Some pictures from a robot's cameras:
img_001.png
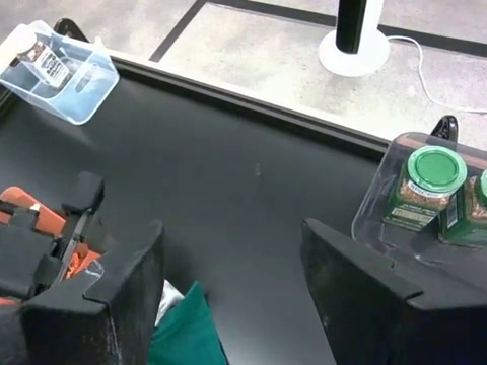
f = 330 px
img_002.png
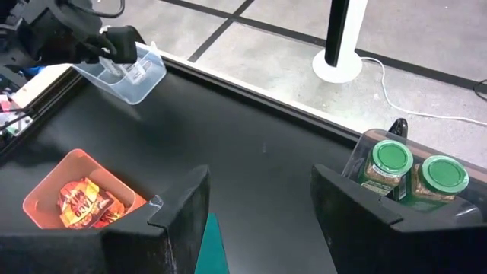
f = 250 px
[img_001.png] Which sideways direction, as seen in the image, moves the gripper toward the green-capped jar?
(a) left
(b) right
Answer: b
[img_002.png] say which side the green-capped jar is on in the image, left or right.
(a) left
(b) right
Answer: b
